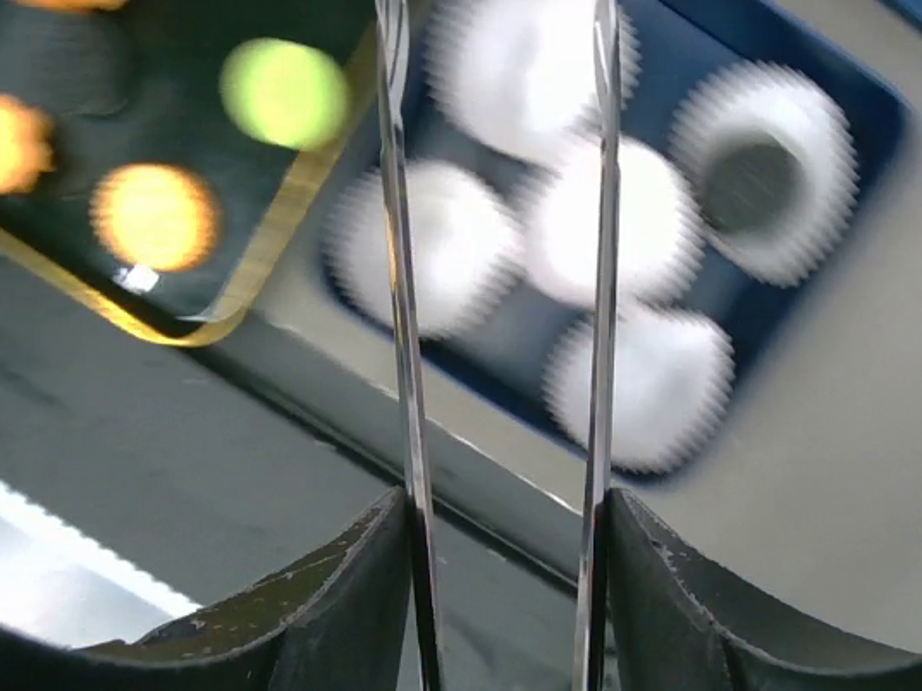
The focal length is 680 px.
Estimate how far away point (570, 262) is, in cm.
29.5
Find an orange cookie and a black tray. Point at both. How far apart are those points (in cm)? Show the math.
Orange cookie: at (153, 212), depth: about 31.1 cm
Black tray: at (179, 35), depth: about 30.5 cm
Offset across the image: about 8.1 cm
Depth offset = 31.1 - 30.5 = 0.6 cm
Straight-line distance = sqrt(offset across the image^2 + depth offset^2) = sqrt(8.1^2 + 0.6^2) = 8.1 cm
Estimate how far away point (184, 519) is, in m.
0.35
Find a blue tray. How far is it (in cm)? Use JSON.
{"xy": [497, 358], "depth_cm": 33.1}
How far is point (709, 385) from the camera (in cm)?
30.4
